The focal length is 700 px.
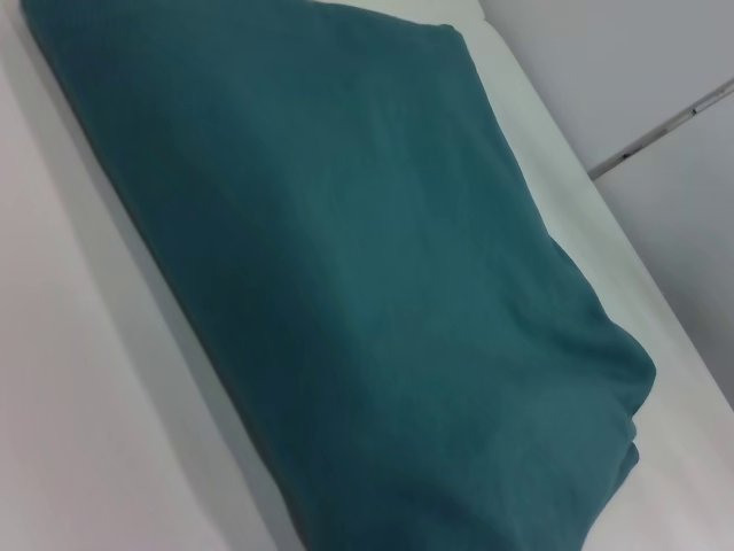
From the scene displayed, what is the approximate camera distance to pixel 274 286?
20.1cm

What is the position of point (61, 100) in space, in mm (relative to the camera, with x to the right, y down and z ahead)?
(-90, -54, 213)

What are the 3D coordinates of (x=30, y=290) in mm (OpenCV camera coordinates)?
(-80, 3, 171)

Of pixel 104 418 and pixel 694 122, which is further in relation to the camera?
pixel 694 122

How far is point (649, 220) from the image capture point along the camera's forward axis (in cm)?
69.3

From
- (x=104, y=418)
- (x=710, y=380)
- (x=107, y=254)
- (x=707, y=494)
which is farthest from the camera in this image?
(x=710, y=380)

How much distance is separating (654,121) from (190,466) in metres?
0.63

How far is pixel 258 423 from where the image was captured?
200mm

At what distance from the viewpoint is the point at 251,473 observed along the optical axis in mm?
193

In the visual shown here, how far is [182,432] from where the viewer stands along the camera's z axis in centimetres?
18.3

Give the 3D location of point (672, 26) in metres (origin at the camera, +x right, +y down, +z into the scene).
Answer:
(0.290, -0.235, 0.654)

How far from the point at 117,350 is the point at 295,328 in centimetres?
4.8

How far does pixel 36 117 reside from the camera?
7.96 inches

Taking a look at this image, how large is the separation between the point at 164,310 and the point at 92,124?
2.44 inches

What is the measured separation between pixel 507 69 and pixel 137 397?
1.903ft

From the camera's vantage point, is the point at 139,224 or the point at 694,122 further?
the point at 694,122

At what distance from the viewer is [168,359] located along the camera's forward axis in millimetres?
191

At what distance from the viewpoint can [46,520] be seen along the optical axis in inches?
5.77

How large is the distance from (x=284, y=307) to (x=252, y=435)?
0.04 meters

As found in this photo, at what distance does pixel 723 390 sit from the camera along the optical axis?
681mm

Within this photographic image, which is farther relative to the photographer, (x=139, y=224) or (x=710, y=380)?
(x=710, y=380)

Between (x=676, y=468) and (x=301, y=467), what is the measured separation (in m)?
0.34

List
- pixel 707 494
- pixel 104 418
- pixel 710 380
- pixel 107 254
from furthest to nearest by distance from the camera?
1. pixel 710 380
2. pixel 707 494
3. pixel 107 254
4. pixel 104 418
